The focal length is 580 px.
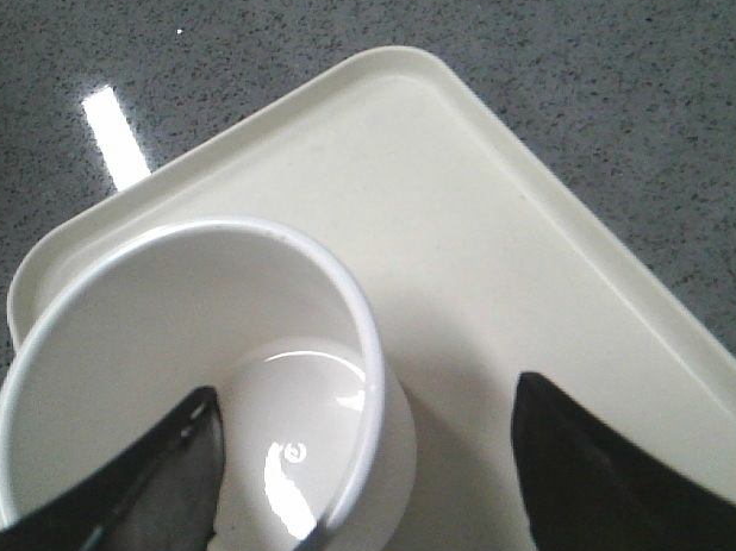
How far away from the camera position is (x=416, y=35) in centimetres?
29.7

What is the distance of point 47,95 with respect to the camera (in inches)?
13.16

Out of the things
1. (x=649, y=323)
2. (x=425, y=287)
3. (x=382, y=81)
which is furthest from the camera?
(x=382, y=81)

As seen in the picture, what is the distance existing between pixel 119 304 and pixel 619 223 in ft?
0.60

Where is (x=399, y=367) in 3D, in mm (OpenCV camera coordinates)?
(12, 34, 220)

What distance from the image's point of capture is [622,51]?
26.6 cm

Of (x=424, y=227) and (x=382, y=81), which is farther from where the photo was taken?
(x=382, y=81)

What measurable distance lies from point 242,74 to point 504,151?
0.491ft

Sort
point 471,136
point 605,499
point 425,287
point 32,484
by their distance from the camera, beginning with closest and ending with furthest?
point 605,499 < point 32,484 < point 425,287 < point 471,136

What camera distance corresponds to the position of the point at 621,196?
235 millimetres

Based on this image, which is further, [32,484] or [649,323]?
[649,323]

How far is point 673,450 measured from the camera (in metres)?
0.19

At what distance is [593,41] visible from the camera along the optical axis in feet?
0.89

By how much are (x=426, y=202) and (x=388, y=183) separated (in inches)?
0.80

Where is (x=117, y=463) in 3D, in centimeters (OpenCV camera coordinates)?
(-3.6, 2.7, 8.5)

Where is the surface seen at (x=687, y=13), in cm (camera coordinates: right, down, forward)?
(14.5, -11.9, 26.8)

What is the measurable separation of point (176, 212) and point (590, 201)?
7.20 inches

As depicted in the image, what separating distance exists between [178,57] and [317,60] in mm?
83

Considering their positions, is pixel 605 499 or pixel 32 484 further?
pixel 32 484

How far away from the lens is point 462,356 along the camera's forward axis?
21.7 centimetres

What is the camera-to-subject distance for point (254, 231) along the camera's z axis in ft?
0.50

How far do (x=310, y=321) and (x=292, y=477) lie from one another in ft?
0.18

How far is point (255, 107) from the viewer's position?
298 millimetres
